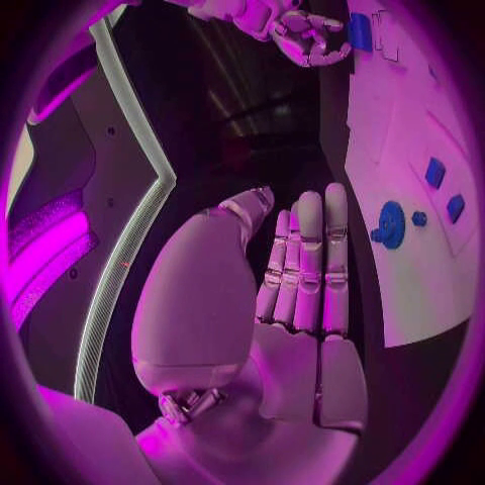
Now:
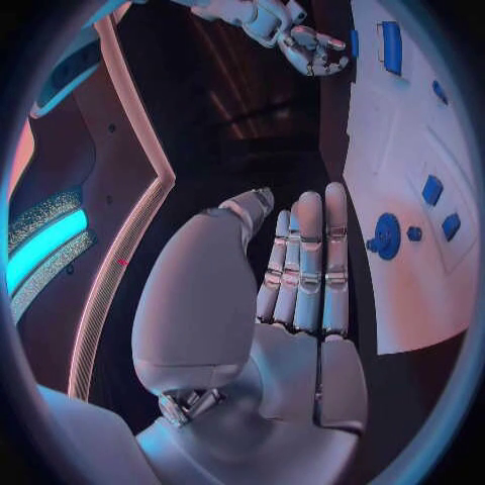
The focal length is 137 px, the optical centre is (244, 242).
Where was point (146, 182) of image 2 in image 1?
[146, 183]
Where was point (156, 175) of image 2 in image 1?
[156, 175]
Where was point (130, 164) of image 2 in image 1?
[131, 166]
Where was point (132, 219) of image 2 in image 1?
[134, 221]
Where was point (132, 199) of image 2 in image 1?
[133, 201]
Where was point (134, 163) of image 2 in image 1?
[135, 165]
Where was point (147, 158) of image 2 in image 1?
[147, 159]
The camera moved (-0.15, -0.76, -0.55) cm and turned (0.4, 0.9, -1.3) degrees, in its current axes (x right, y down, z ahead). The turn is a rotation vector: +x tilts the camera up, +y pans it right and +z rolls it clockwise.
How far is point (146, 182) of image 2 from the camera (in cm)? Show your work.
Match in image 1: (146, 183)
Lens distortion: too large to triangulate
Depth ≈ 142.1 cm
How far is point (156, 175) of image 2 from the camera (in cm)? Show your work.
Match in image 1: (156, 175)
Lens distortion: too large to triangulate
Depth ≈ 149.9 cm
